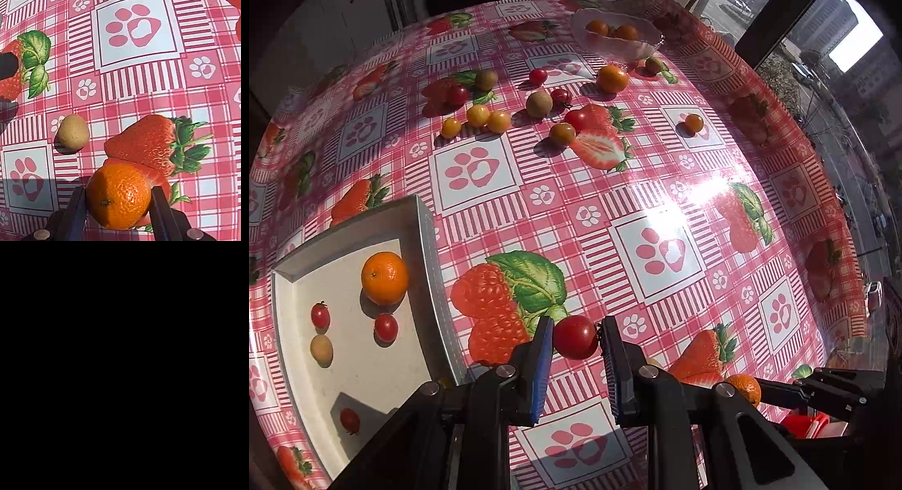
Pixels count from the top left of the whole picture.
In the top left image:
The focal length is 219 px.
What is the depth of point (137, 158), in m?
0.17
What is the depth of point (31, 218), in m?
0.20
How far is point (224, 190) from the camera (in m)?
0.14
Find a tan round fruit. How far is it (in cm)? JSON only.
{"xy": [72, 132], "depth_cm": 16.5}
